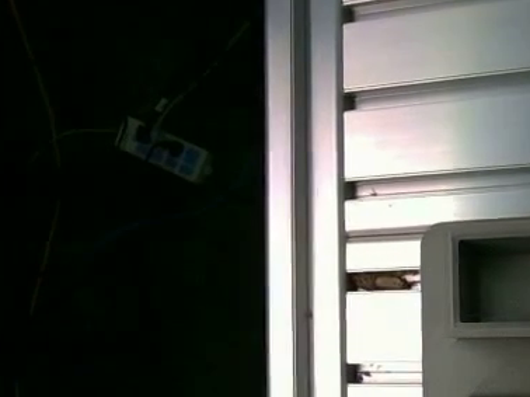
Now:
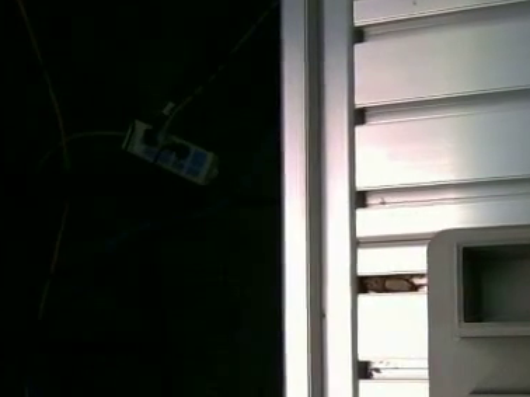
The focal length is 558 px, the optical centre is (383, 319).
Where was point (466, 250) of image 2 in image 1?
[462, 244]
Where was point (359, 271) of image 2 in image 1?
[348, 267]
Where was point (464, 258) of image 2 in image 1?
[460, 253]
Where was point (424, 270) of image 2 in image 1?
[417, 265]
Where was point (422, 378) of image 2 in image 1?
[416, 382]
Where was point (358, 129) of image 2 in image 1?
[347, 115]
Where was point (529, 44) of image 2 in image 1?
out of view
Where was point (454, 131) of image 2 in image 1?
[450, 117]
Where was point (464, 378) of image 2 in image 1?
[461, 382]
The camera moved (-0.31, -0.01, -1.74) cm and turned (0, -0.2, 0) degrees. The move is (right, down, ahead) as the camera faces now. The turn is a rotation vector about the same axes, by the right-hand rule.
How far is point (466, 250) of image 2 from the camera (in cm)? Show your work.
Match in image 1: (462, 244)
Lens distortion: small
Corrected for the turn = (462, 244) rotated by (0, 0.2, 0) degrees = (464, 244)
Shift in y = 244 - 250 = -6 px, too small to triangulate
Estimated depth ~ 20.6 cm
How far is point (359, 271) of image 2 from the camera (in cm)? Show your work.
Match in image 1: (348, 267)
Lens distortion: small
Corrected for the turn = (348, 267) rotated by (0, 0.2, 0) degrees = (350, 267)
Shift in x = 350 - 359 = -9 px, too small to triangulate
Estimated depth ~ 25.6 cm
